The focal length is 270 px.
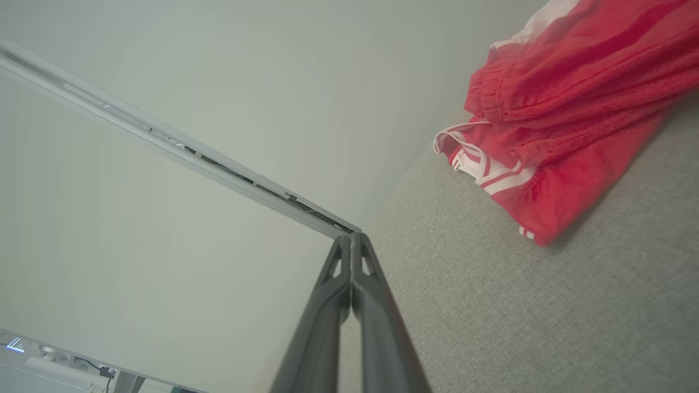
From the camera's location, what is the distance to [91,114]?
609 mm

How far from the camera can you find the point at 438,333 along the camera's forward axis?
215 millimetres

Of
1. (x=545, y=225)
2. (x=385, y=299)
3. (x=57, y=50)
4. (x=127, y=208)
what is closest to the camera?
(x=385, y=299)

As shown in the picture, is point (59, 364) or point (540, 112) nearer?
point (540, 112)

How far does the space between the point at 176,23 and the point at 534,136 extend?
0.718m

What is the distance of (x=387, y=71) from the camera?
0.639m

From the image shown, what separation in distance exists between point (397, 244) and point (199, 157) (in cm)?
60.6

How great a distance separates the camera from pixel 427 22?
23.60 inches

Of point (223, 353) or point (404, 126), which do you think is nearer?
point (404, 126)

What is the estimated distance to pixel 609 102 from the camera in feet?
0.545

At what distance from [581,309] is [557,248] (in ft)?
0.137

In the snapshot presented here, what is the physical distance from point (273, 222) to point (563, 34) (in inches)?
28.13

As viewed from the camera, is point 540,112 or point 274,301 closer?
point 540,112

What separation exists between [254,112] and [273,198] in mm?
230

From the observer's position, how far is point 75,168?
26.25 inches

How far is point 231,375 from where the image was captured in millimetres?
1029

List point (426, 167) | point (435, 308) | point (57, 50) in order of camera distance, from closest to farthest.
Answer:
point (435, 308) → point (426, 167) → point (57, 50)

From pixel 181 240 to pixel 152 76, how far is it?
16.95 inches

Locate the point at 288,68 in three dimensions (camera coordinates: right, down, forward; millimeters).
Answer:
(-140, -350, 619)

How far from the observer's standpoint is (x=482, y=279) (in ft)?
0.680

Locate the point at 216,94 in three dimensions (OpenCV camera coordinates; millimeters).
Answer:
(-313, -296, 629)

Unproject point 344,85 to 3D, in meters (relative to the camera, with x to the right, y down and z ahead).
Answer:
(-0.011, -0.322, 0.645)

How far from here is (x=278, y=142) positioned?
27.14 inches
